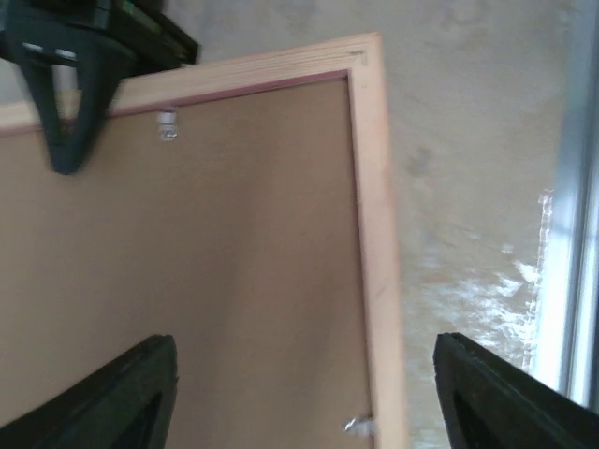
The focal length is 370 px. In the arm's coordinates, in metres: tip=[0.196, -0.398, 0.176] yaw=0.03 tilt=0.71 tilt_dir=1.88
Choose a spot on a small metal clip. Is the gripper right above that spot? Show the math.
Small metal clip: at (167, 117)
Where the gripper would land: (361, 328)
Offset right in the image ≈ -0.086 m
Offset up in the image ≈ 0.111 m
Image right, in the arm's axes = (cos(yaw), sin(yaw)) = (cos(0.03), sin(0.03)) = (1.000, 0.030)
Image up, in the arm's axes = (-sin(yaw), cos(yaw)) = (-0.030, 1.000)
Move = offset right × image right + offset up × image up = -0.086 × (1.000, 0.030) + 0.111 × (-0.030, 1.000) = (-0.089, 0.108) m
Target = tip + move = (0.196, -0.398) + (-0.089, 0.108) = (0.107, -0.290) m
Length of the move = √((-0.089)² + 0.108²) = 0.140 m
Lined up (within 0.02 m)? 0.140 ≥ 0.02, so no
